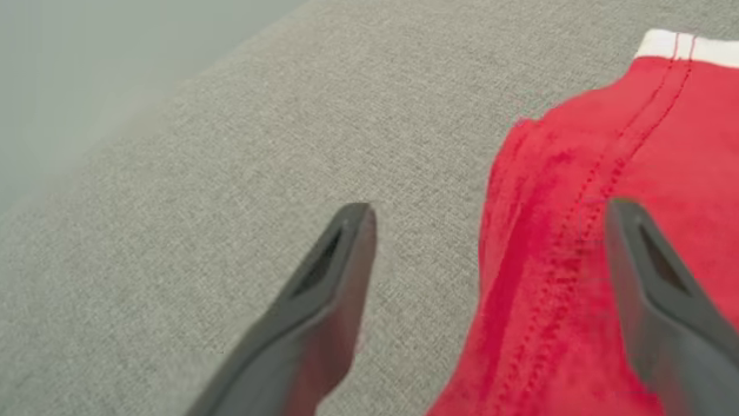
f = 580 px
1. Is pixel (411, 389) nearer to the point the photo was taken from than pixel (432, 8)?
Yes
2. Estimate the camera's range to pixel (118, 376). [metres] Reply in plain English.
By my estimate, pixel (118, 376) is 0.242 meters from the camera.
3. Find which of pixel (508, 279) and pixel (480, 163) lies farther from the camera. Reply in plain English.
When pixel (508, 279) and pixel (480, 163) are compared by camera distance, the farther is pixel (480, 163).
